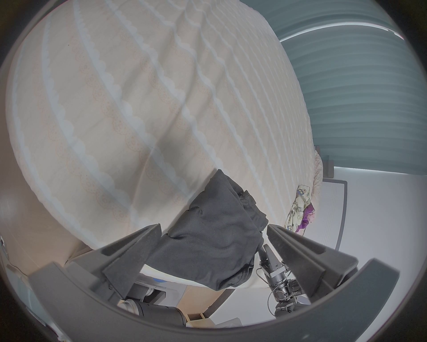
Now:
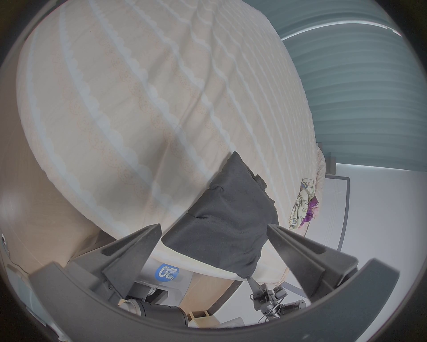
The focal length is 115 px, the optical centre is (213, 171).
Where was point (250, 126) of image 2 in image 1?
[239, 138]
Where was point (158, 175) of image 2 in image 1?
[135, 199]
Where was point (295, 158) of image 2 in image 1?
[291, 165]
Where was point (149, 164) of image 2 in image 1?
[125, 188]
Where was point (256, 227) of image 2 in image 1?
[244, 242]
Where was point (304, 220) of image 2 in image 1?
[299, 227]
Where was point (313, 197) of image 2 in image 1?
[309, 204]
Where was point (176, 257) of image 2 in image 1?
[161, 272]
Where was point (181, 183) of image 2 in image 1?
[160, 205]
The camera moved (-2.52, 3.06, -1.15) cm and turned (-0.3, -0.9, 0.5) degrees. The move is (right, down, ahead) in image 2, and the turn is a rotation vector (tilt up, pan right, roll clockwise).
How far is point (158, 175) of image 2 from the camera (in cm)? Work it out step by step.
Same point in image 1: (135, 199)
Lens distortion: too large to triangulate
Depth by eye ≈ 14.0 cm
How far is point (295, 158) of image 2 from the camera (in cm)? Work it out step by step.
Same point in image 1: (291, 165)
Lens distortion: too large to triangulate
Depth by eye ≈ 48.3 cm
